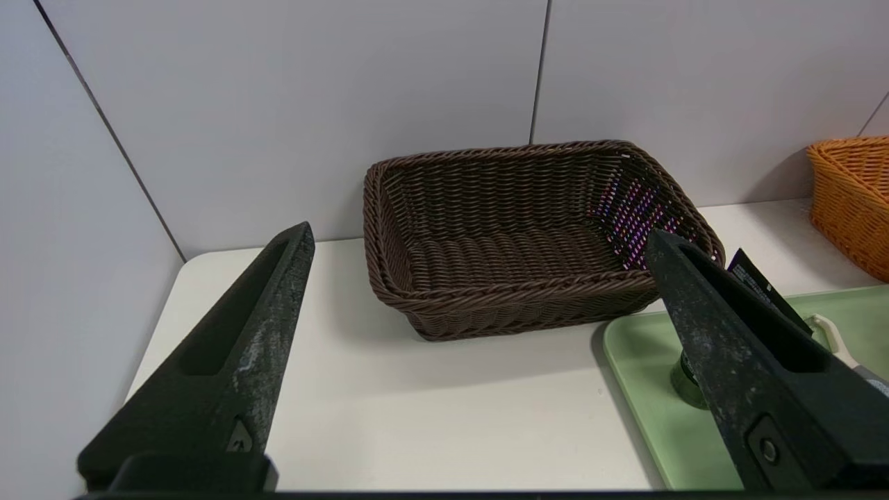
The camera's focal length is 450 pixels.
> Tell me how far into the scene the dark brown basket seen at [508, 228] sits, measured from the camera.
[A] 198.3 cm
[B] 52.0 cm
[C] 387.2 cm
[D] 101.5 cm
B
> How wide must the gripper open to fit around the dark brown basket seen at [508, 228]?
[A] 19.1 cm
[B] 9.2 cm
A
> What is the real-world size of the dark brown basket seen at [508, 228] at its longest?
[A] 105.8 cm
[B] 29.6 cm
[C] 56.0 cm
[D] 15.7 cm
B
